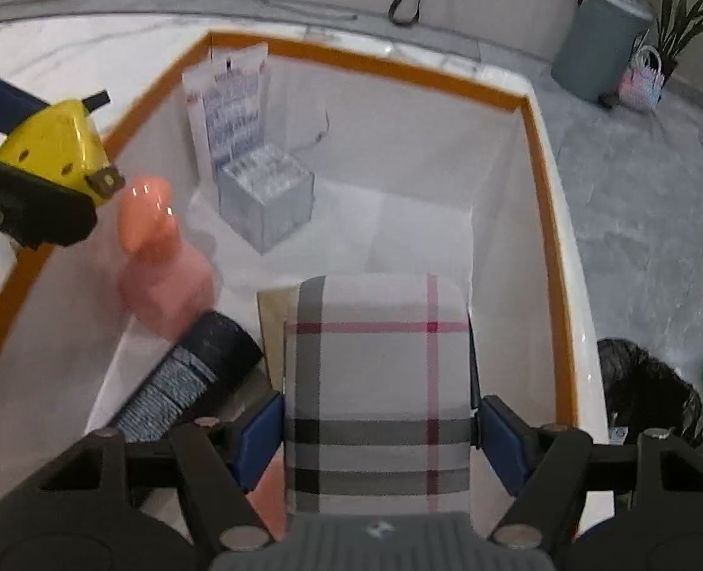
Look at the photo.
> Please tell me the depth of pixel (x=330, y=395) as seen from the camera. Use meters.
0.121m
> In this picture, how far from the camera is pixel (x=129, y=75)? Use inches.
19.4in
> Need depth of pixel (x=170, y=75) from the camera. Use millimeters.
252mm
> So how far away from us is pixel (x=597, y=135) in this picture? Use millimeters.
1323mm
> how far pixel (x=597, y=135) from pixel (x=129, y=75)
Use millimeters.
1384mm
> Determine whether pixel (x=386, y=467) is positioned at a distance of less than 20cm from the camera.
yep
